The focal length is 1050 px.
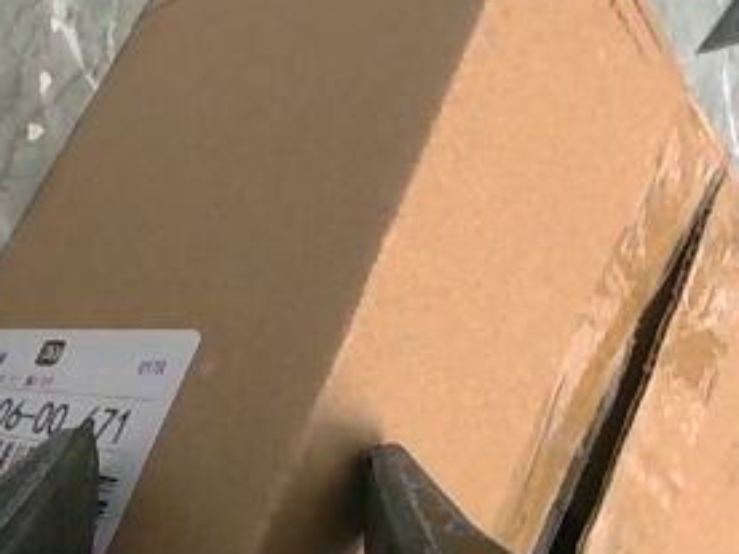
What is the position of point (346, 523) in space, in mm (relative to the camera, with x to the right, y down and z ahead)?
(-3, 34, 144)

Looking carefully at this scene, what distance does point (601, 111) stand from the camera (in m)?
0.191

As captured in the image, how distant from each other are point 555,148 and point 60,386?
9.2 centimetres

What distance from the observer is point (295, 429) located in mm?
137

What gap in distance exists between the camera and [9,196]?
0.703ft

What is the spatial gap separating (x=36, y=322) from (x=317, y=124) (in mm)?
65

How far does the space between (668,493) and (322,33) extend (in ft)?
0.370

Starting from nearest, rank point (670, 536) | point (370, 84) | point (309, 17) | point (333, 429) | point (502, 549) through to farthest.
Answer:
point (502, 549) < point (333, 429) < point (370, 84) < point (309, 17) < point (670, 536)

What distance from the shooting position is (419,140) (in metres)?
0.154

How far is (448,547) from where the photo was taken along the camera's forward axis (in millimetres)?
101

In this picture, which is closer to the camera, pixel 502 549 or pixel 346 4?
pixel 502 549

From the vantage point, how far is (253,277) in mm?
158

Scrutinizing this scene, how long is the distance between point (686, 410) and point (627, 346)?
0.023m

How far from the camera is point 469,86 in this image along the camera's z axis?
161 millimetres

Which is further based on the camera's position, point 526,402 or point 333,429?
point 526,402

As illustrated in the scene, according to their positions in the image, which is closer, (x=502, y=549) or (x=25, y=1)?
(x=502, y=549)

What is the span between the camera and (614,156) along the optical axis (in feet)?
0.644

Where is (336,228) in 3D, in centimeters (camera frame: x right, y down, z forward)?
(-0.5, -0.7, 15.4)

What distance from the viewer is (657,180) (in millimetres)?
210

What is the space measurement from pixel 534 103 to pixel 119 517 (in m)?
0.093

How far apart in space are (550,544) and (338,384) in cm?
7.0

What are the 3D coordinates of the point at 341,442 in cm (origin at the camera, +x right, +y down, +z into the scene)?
(-0.4, 2.3, 14.2)

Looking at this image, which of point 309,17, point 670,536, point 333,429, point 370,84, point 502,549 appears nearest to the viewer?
point 502,549
